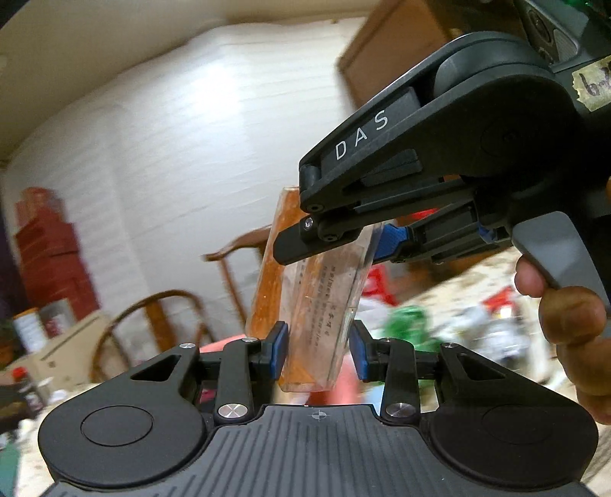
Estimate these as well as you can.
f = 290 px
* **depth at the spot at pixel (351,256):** 13.5 cm
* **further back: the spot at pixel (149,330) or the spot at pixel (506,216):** The spot at pixel (149,330)
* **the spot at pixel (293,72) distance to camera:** 139.9 cm
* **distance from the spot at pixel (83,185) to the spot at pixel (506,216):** 183.6 cm
